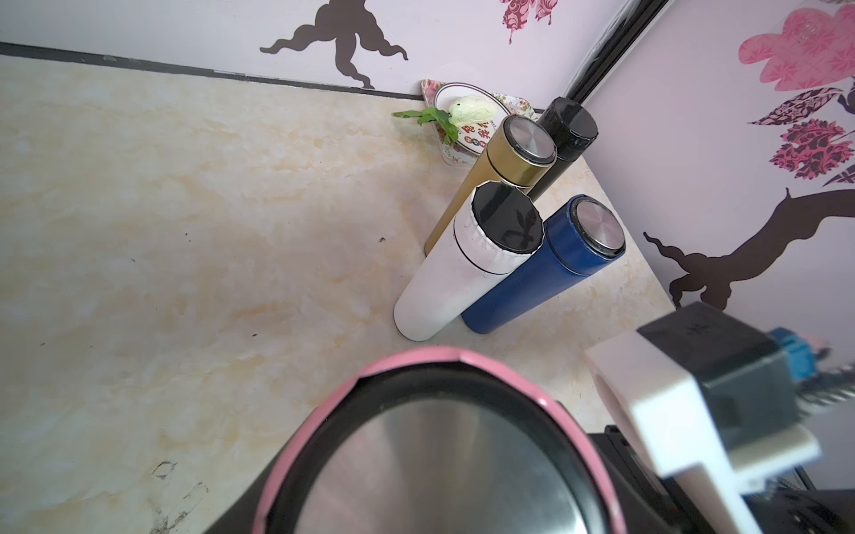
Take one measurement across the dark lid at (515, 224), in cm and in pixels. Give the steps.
Physical size ≈ 6.0 cm
Edge pixels: (478, 187), (538, 247)
Size in the image = √((538 - 478)² + (247 - 187)²) = 85 px
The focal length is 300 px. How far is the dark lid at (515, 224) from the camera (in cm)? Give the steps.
Depth = focal length · physical size / size in the image = 300 · 6.0 / 85 = 21.2 cm
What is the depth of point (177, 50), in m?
0.442
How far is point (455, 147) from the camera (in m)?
0.580
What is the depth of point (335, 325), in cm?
35.8
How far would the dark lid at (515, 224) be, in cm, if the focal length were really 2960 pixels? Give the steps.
Depth = focal length · physical size / size in the image = 2960 · 6.0 / 85 = 208.9 cm
